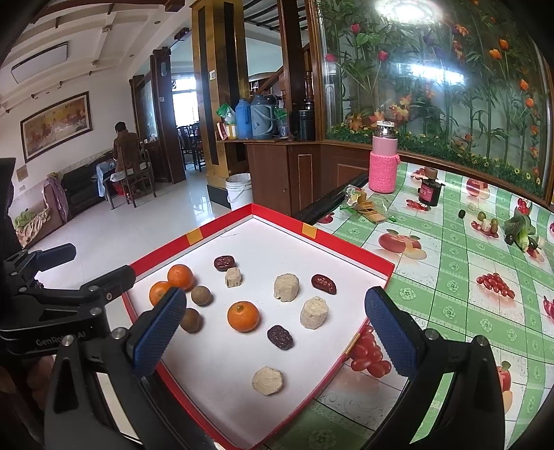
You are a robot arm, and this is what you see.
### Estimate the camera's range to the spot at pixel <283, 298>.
about 22.4 cm

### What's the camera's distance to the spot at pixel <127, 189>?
about 262.5 cm

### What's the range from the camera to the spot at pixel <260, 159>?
about 162.7 cm

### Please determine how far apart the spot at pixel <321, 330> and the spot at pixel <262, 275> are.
about 10.4 cm

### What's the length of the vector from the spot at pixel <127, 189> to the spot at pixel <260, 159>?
about 232.7 cm

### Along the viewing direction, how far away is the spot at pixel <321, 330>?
about 19.3 cm

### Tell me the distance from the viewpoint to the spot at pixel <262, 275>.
about 26.4 cm

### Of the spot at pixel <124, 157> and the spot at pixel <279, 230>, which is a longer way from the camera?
the spot at pixel <124, 157>

